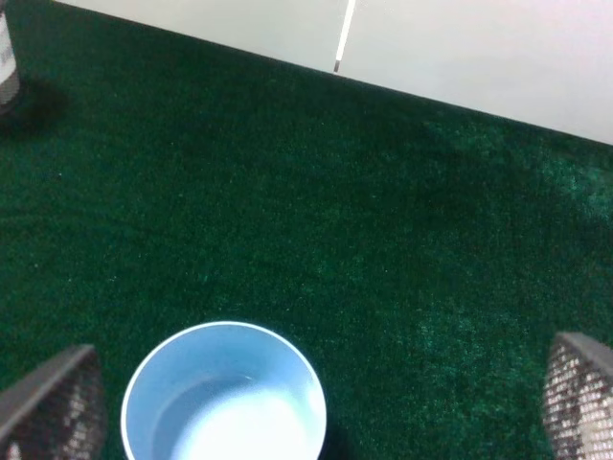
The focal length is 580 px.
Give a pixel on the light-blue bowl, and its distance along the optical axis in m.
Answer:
(225, 397), 0.383 m

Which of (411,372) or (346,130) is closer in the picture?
(411,372)

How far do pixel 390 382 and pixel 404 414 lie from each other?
0.079 ft

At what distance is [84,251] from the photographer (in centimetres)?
45.0

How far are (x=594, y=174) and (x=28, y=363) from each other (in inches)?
22.47

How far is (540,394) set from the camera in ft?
1.432

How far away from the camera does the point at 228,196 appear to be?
20.36 inches

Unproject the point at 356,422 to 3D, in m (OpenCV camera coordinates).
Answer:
(0.032, 0.129, 0.394)

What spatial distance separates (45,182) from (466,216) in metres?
0.376

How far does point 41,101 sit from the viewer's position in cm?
55.5

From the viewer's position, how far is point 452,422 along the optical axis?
0.408m

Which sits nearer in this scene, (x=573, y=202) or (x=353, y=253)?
(x=353, y=253)

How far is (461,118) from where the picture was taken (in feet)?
2.174

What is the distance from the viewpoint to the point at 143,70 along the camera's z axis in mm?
616

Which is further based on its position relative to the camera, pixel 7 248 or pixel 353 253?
pixel 353 253

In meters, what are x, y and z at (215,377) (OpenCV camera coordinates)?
(-0.062, 0.097, 0.389)

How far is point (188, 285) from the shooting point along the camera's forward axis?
0.447 metres

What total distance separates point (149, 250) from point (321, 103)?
0.271 metres
